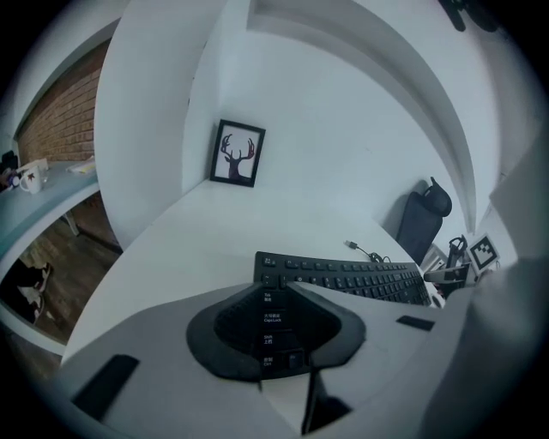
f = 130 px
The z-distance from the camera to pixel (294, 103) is 0.343m.
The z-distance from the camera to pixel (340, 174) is 0.484m.
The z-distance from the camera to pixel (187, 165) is 0.272m.
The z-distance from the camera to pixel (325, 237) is 0.299m.
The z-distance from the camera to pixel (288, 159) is 0.439m.
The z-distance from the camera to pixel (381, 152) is 0.439m.
